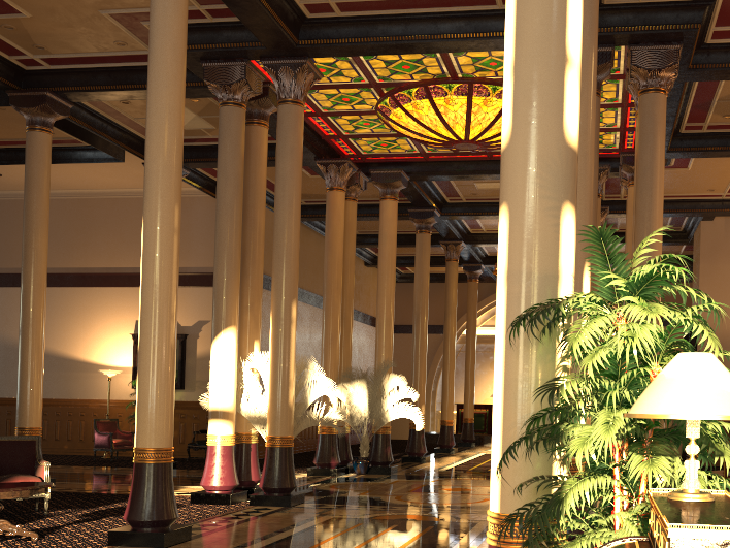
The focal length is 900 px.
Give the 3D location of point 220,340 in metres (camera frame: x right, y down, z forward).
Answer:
(-1.91, 0.90, 12.31)

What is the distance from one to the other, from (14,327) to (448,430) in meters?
11.2

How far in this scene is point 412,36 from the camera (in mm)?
11696

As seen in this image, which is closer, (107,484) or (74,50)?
(74,50)

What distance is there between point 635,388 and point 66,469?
16207 millimetres

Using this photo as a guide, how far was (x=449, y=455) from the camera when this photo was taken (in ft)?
76.6

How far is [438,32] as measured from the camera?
11.6 metres

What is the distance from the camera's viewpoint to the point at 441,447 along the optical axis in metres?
24.4

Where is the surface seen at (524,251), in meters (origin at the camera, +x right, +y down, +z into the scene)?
(0.69, -0.10, 3.90)

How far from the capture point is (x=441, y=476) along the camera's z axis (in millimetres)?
16690

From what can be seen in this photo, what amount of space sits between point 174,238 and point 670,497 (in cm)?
708

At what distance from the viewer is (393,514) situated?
10.9m

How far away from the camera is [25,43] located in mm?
13458

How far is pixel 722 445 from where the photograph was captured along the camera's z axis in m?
3.21

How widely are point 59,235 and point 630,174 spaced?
13.8 m

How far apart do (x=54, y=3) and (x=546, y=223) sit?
9857mm

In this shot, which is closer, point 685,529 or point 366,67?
point 685,529

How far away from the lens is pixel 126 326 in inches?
869

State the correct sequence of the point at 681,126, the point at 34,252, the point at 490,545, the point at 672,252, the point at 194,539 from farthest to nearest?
the point at 672,252, the point at 681,126, the point at 34,252, the point at 194,539, the point at 490,545

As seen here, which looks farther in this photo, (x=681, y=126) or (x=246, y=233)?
(x=681, y=126)

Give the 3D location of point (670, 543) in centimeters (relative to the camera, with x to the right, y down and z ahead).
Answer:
(70, 61, 193)

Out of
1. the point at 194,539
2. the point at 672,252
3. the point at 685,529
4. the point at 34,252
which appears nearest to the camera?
the point at 685,529

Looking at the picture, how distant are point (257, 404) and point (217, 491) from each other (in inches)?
54.6
